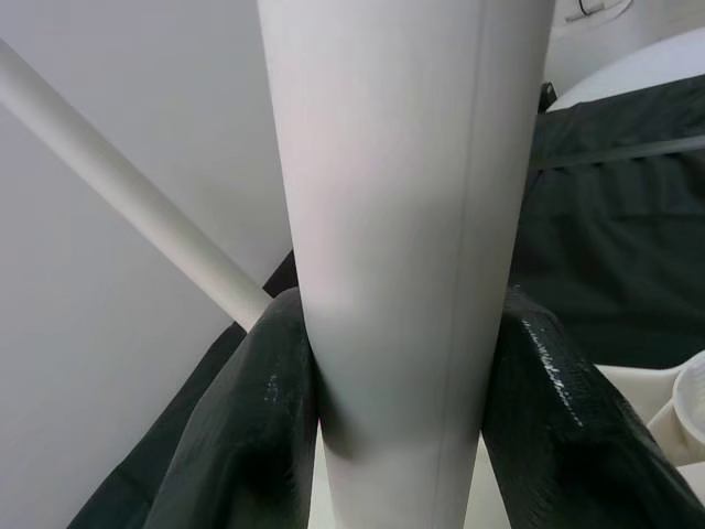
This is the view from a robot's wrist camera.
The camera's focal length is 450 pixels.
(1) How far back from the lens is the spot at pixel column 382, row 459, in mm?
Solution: That's 78 millimetres.
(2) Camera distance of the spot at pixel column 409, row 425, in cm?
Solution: Roughly 7 centimetres.
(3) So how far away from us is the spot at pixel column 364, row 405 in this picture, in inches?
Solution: I'd estimate 3 inches.
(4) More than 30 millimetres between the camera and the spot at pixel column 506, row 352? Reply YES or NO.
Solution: YES
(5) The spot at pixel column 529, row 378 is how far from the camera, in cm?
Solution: Somewhere near 6 centimetres.
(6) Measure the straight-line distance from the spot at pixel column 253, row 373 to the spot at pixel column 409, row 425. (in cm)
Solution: 3 centimetres
